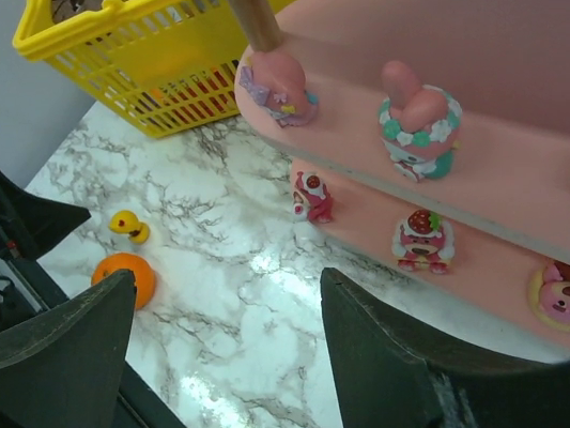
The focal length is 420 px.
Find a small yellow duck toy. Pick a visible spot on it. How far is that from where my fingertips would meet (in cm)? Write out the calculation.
Where the fingertips would meet: at (226, 277), depth ≈ 14.9 cm
Small yellow duck toy: at (125, 222), depth ≈ 55.9 cm
Ahead = object depth - fingertip depth = 55.9 - 14.9 = 41.0 cm
Right of the fingertips ≈ -15.1 cm
Down from the fingertips ≈ -1.9 cm
Straight-line distance = sqrt(ahead^2 + right^2 + down^2) = sqrt(41.0^2 + (-15.1)^2 + (-1.9)^2) = 43.7 cm
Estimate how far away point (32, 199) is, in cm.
41.7
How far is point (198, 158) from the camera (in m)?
0.63
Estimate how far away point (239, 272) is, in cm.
51.2
